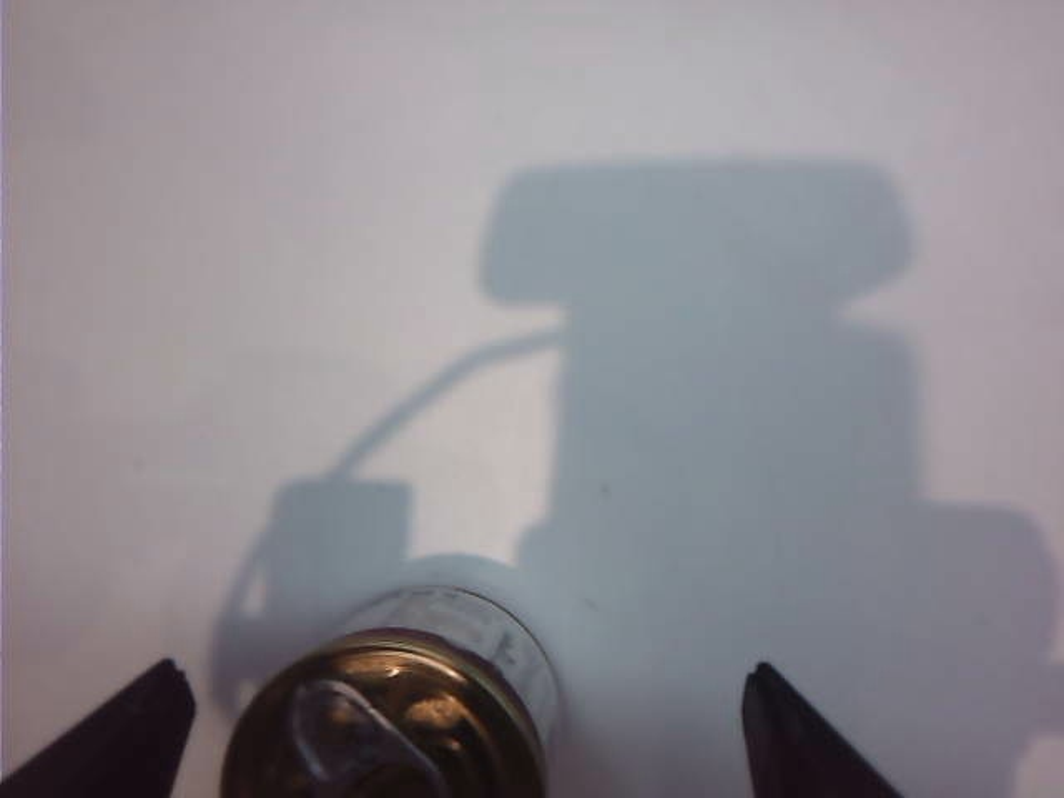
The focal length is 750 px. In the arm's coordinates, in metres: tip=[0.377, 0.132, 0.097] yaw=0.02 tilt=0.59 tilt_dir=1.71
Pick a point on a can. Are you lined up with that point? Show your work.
Can: at (401, 674)
Where the gripper would land: (528, 581)
Error right in the image ≈ -0.017 m
Error up in the image ≈ -0.009 m
Image right, in the arm's axes = (cos(yaw), sin(yaw)) = (cos(0.02), sin(0.02)) = (1.000, 0.020)
Image up, in the arm's axes = (-sin(yaw), cos(yaw)) = (-0.020, 1.000)
Move = error right × image right + error up × image up = -0.017 × (1.000, 0.020) + (-0.009) × (-0.020, 1.000) = (-0.017, -0.009) m
Target = tip + move = (0.377, 0.132) + (-0.017, -0.009) = (0.360, 0.123) m
Length of the move = √((-0.017)² + (-0.009)²) = 0.019 m
Lined up (within 0.02 m)? 0.019 < 0.02, so yes
